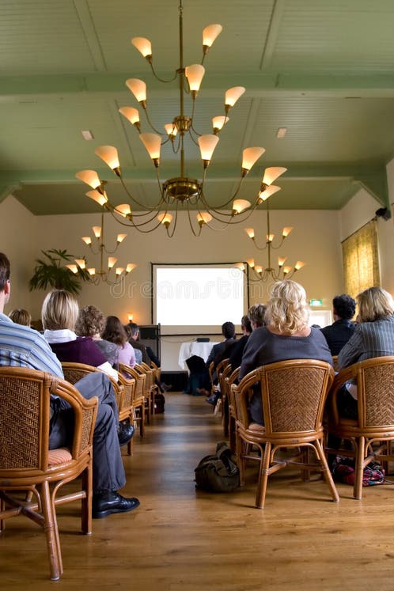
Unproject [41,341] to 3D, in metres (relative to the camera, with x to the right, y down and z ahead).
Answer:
(-0.60, 0.17, 1.77)

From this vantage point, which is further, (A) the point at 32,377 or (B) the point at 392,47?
(B) the point at 392,47

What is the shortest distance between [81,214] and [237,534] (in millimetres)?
10090

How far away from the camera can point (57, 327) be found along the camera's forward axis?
2450 millimetres

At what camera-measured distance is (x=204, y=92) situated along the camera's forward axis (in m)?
5.51

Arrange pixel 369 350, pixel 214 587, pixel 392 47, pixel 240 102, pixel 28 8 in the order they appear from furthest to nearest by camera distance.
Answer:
pixel 240 102 → pixel 392 47 → pixel 28 8 → pixel 369 350 → pixel 214 587

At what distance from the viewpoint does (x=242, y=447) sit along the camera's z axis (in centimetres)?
323

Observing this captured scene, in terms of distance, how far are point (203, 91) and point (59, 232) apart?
6.65 metres

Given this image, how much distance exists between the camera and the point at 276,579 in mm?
1594

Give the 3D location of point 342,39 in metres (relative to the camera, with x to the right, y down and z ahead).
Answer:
(1.54, -2.73, 4.81)

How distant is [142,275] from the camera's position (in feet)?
36.3

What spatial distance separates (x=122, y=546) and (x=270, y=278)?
9387mm

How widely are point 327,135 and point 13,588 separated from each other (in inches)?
281

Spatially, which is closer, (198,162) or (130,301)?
(198,162)

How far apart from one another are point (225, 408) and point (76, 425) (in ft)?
9.19

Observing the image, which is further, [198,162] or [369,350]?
[198,162]

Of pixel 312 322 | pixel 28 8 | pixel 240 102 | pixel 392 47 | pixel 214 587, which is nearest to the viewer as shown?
pixel 214 587

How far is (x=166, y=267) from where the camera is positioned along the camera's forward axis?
11051mm

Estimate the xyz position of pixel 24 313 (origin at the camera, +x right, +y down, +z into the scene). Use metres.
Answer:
(-1.36, 0.14, 3.63)

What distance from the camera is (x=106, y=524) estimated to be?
2.15 meters

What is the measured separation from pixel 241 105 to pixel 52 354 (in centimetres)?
528

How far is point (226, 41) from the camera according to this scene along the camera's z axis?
15.8ft

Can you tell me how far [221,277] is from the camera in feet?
36.2
